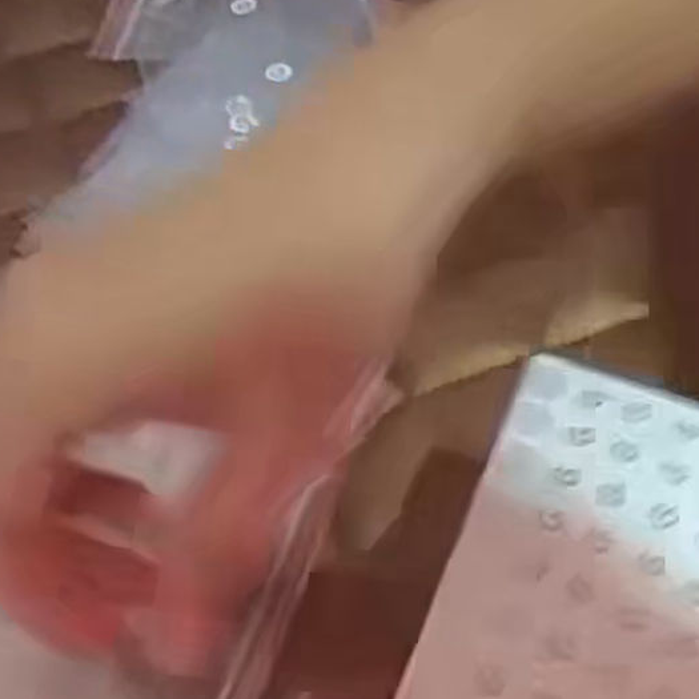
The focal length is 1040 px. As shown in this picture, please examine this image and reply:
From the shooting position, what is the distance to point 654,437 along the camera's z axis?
9.33 inches

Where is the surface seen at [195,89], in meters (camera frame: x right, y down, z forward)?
(-0.056, -0.096, 0.387)

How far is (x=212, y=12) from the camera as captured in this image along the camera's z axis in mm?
415

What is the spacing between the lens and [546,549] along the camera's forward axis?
21.7 centimetres

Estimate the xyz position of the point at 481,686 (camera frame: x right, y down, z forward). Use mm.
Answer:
(26, 64, 203)

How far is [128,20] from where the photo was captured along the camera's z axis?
41.9cm

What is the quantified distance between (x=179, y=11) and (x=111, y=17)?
2.8 centimetres

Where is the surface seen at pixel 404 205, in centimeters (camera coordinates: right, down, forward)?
(1.1, -2.9, 20.5)

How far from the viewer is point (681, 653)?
0.698 feet

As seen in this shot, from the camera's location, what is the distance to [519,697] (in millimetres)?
204

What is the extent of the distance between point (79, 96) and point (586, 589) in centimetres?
27.5

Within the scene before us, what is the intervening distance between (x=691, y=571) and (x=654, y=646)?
0.019m

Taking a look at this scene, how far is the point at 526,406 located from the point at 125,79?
0.757ft

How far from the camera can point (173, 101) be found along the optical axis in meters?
0.384

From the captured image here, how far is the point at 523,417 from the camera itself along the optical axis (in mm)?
240

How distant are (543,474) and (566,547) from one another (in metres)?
0.018

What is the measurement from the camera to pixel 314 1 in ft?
1.347

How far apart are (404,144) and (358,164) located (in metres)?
0.010
